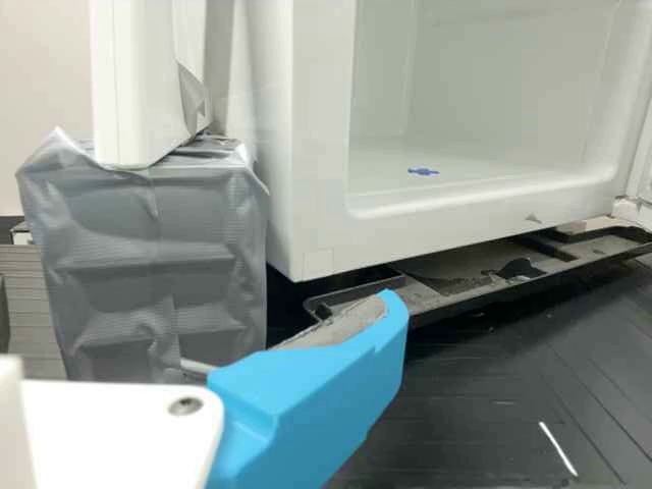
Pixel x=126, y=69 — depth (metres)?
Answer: Looks like 0.165 m.
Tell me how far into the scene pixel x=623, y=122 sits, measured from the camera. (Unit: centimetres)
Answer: Estimated at 36.5 cm.
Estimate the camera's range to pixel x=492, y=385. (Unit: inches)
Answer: Maybe 8.9 in.
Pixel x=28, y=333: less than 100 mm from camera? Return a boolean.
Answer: False
